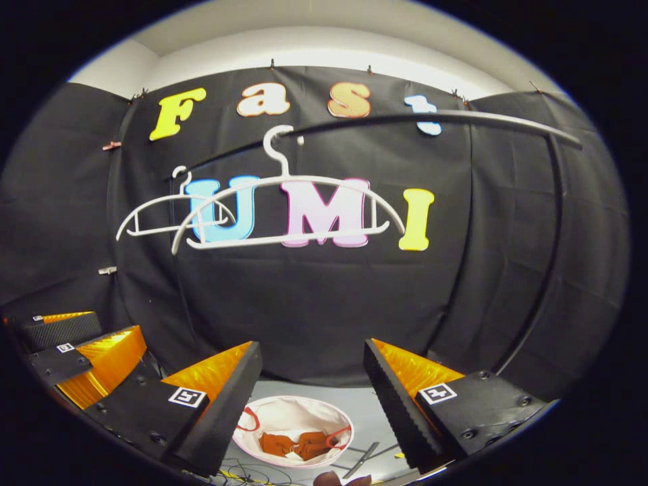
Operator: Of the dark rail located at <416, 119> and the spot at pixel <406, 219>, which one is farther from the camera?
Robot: spot at pixel <406, 219>
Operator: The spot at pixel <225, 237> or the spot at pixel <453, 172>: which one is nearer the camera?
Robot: spot at pixel <225, 237>
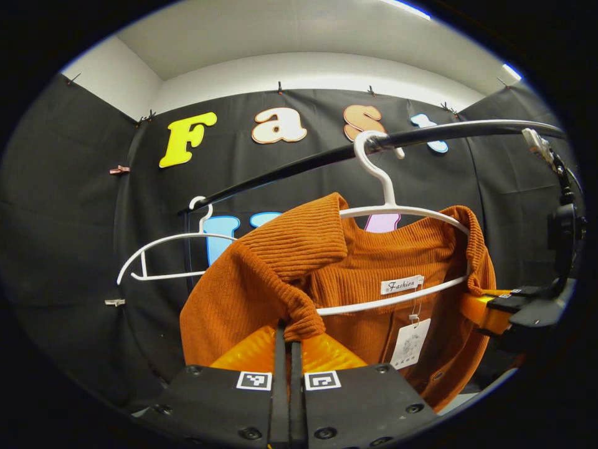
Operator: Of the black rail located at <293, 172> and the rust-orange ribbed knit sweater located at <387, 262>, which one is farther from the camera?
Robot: black rail
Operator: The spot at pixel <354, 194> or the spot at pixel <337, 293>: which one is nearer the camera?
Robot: spot at pixel <337, 293>
